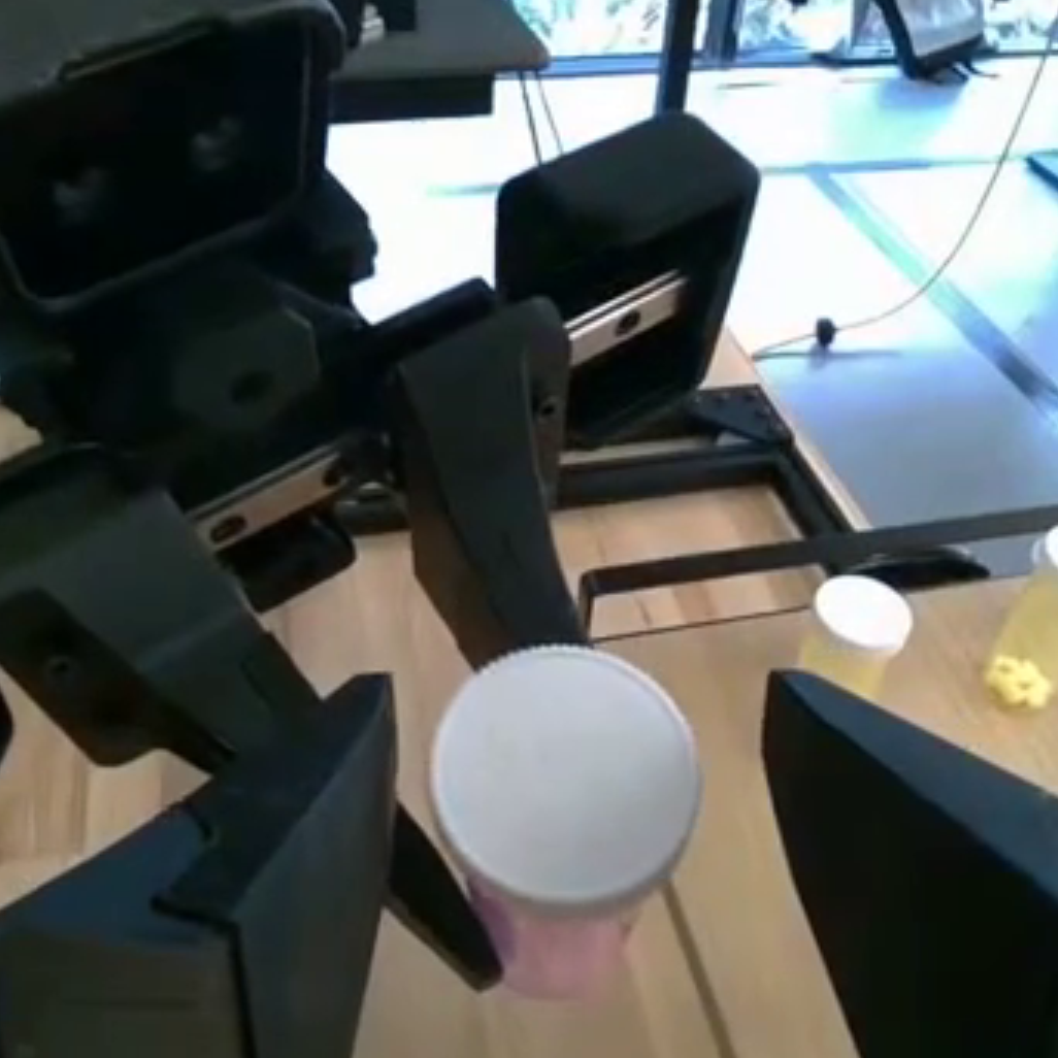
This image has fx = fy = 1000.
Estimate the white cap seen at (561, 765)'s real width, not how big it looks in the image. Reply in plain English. Width-wise, the white cap seen at (561, 765) comes in at 1.0 inches.
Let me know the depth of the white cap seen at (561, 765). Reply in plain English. The white cap seen at (561, 765) sits 3.7 inches from the camera.
